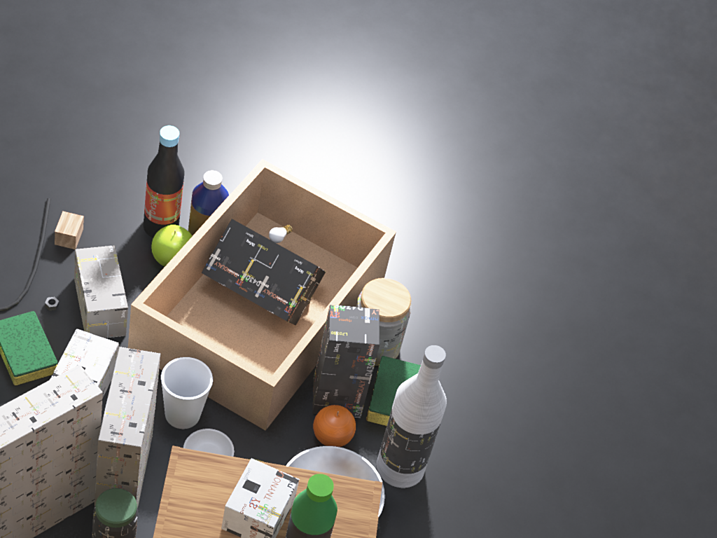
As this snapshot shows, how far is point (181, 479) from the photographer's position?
7.113 feet

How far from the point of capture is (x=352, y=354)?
264.4cm

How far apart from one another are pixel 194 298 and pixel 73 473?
1.519 ft

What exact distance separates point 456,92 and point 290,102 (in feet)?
1.039

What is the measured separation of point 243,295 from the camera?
2819 mm

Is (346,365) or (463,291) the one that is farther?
(463,291)

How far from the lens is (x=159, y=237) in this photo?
9.424 ft

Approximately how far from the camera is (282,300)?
2.807 meters

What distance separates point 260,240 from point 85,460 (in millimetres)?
510

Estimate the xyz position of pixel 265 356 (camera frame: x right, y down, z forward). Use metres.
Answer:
(-0.149, 0.140, 2.822)

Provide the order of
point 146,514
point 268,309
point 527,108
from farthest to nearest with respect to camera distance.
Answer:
point 527,108, point 268,309, point 146,514

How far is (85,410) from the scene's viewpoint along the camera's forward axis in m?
2.400

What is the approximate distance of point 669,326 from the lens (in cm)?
298.8

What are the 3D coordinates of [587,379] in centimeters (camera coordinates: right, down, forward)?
(37.7, 18.2, 289.2)

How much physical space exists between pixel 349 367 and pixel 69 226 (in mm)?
556

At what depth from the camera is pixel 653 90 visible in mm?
3347

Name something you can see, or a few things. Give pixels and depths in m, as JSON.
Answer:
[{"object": "bottle", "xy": [414, 424], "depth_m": 2.574}]

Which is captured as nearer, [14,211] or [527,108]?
[14,211]
